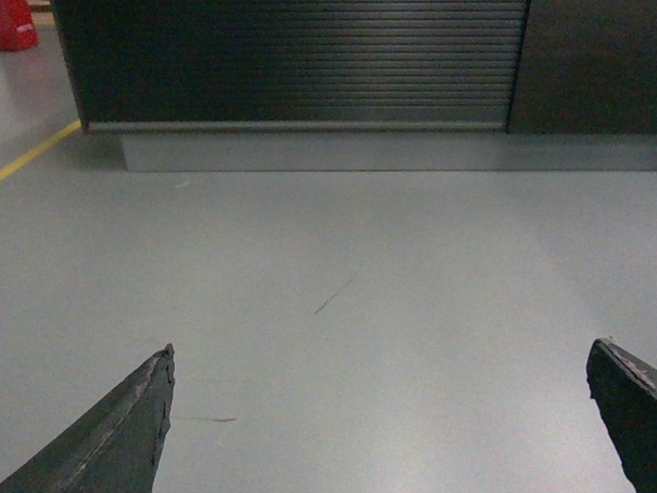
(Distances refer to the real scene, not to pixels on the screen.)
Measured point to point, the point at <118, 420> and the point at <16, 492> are 0.6 inches apart.
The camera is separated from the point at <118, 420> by 3.1 inches.
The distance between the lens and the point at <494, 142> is 63.9 inches.
